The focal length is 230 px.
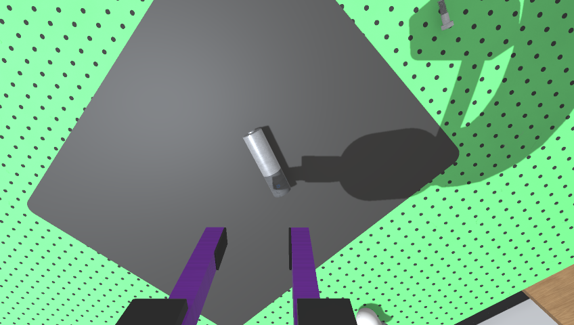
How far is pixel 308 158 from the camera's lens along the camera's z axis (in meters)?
0.223

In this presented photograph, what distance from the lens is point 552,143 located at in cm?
21.6

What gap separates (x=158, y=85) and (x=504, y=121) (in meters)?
0.311

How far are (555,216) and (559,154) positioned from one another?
0.073 metres

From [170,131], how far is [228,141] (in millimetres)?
54

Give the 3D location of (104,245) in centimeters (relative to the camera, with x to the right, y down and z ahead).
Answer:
(-20.7, 9.4, 26.2)

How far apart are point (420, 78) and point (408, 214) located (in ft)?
0.448

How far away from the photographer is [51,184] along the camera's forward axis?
236 mm

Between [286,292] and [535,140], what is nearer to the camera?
[535,140]

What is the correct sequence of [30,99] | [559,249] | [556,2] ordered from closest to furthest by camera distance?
[556,2] < [30,99] < [559,249]

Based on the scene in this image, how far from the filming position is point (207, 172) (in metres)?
0.229

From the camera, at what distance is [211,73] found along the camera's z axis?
0.645 ft

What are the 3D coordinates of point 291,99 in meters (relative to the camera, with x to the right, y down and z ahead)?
(0.004, -0.055, 0.204)

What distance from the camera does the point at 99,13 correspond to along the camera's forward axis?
18.2 centimetres

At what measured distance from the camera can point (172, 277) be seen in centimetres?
27.8

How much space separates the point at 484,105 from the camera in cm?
20.4

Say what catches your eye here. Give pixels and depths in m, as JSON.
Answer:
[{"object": "bolt", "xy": [445, 16], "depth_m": 0.176}, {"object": "bulb", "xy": [367, 317], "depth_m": 0.274}, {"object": "battery", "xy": [267, 162], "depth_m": 0.205}]

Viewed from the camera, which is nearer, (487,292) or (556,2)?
(556,2)
